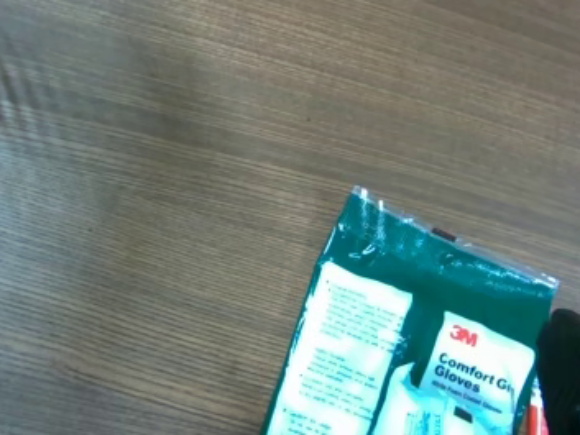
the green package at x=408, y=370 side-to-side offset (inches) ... right by 3.1
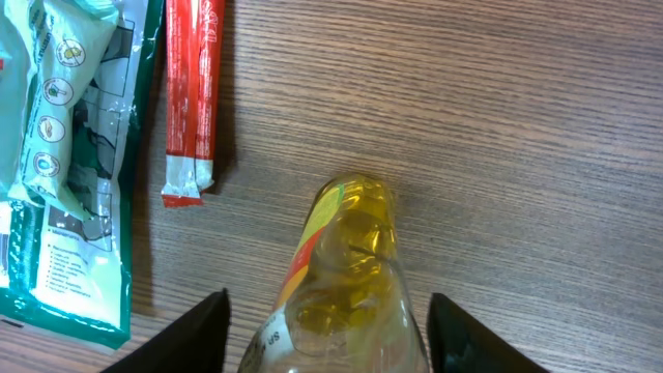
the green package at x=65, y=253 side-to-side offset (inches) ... left by 6.7
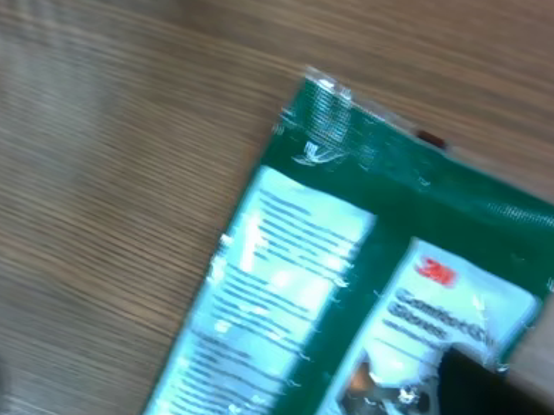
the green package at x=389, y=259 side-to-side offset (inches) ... right by 3.0
